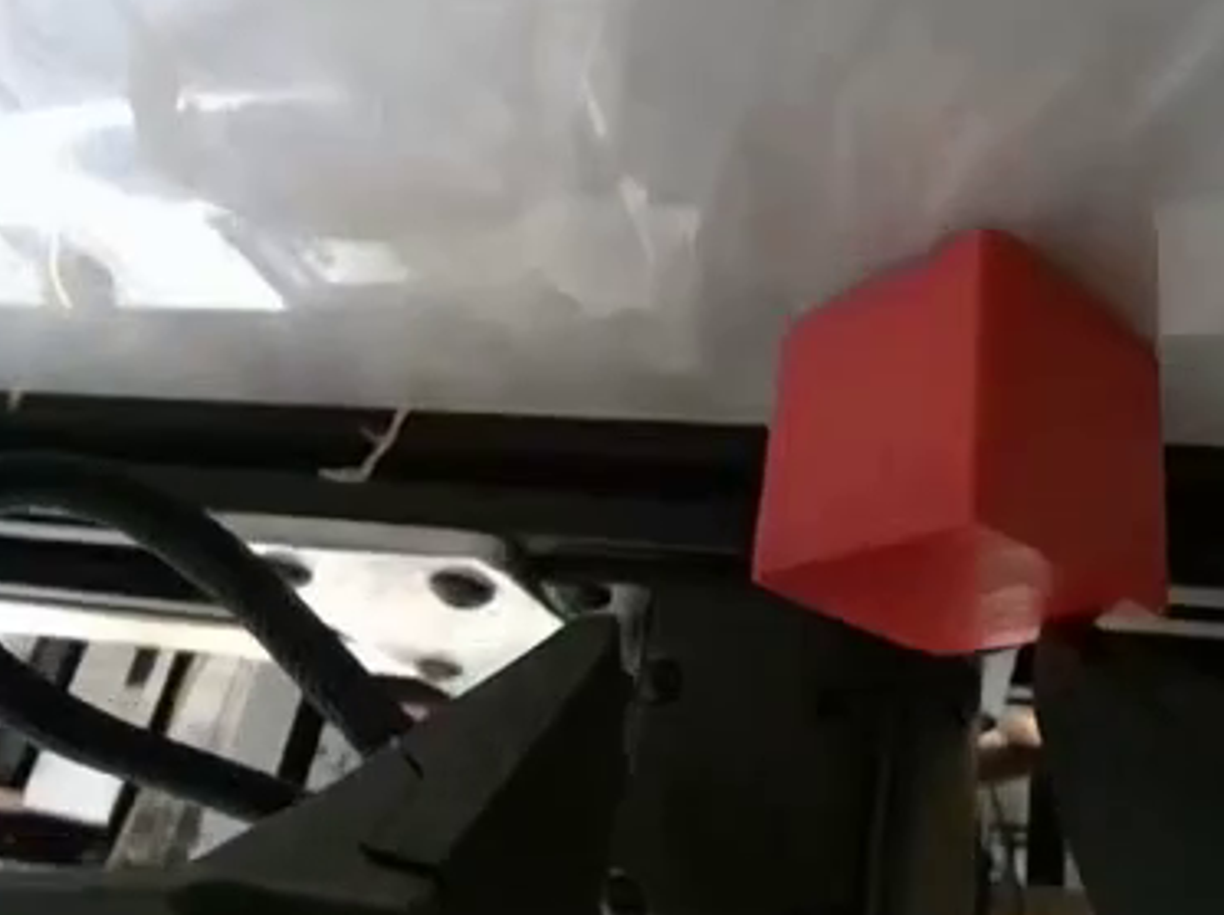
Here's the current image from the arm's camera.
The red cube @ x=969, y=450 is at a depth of 0.089 meters.
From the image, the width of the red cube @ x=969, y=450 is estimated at 0.040 meters.
